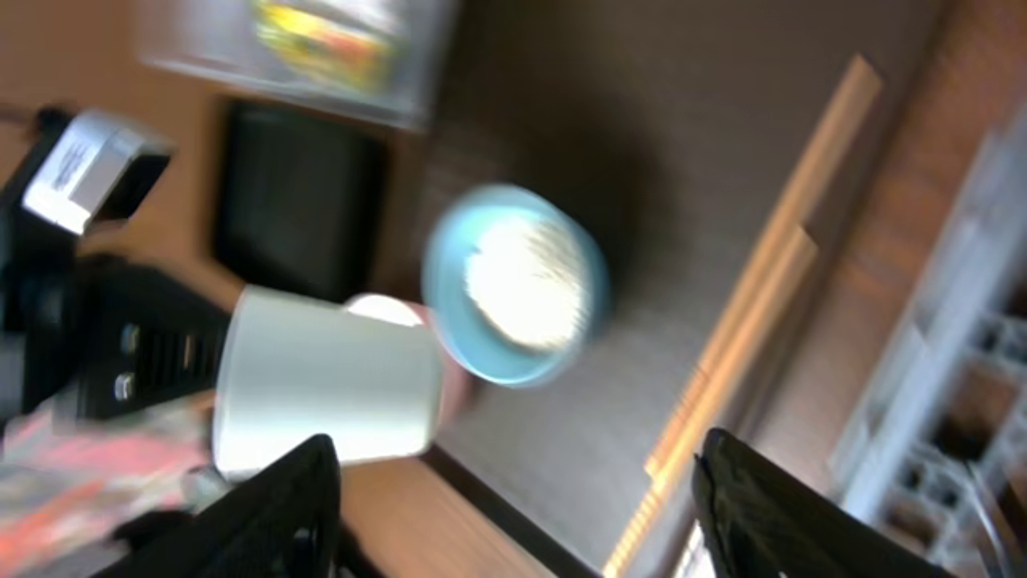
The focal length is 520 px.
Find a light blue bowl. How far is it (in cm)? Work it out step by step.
Pixel: (501, 362)
Edge pixels: (436, 228), (583, 345)
Size in the image = √((583 − 436)² + (345 − 228)²) = 188 px
Actual size ≈ 12.4 cm
Distance from the camera = focal length × actual size / size in the image = 520 × 12.4 / 188 = 34.3 cm
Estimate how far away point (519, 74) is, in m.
0.358
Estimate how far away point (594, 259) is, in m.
0.321
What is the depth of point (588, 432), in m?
0.337
